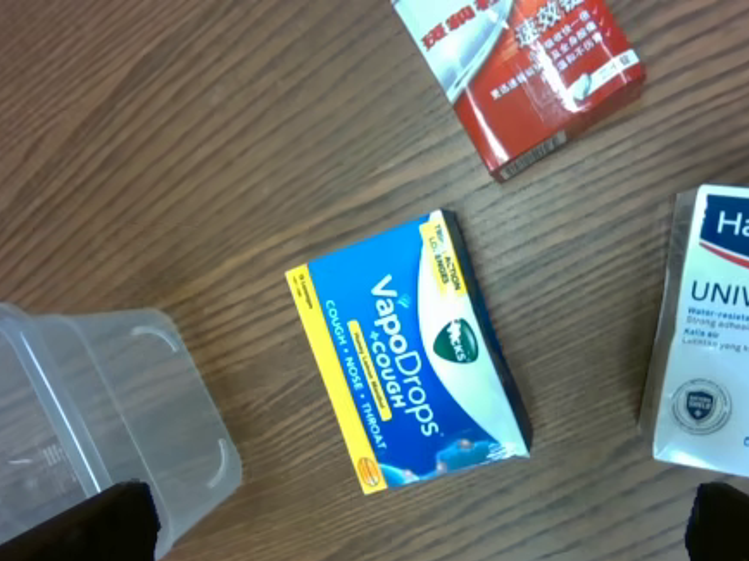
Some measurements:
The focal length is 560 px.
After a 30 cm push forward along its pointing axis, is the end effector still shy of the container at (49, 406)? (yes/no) No
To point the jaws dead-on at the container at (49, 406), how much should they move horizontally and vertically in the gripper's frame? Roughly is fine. The alignment correction needed for the container at (49, 406) in the gripper's own frame is 0.14 m left and 0.05 m down.
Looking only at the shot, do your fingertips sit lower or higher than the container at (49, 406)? The fingertips are lower in the shot.
